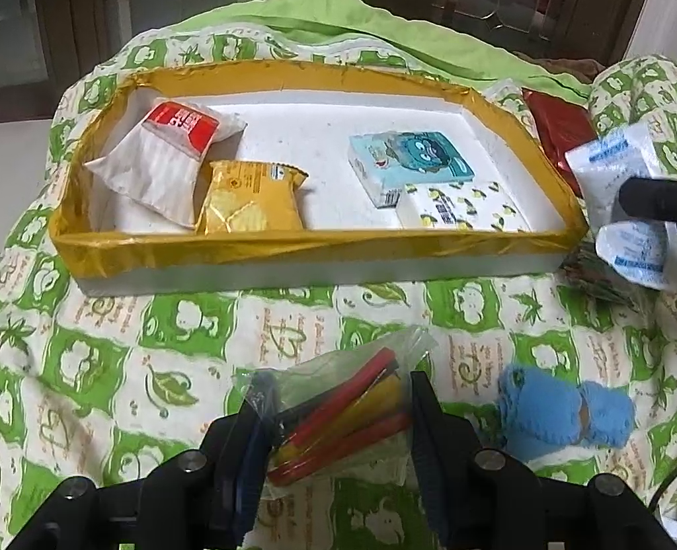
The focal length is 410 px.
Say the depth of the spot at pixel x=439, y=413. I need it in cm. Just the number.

9.2

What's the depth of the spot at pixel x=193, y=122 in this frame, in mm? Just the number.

226

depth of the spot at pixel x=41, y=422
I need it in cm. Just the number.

13.0

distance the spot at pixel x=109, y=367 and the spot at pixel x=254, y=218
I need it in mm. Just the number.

102

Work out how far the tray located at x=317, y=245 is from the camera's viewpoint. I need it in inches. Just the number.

6.8

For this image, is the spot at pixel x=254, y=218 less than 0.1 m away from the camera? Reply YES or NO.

NO.

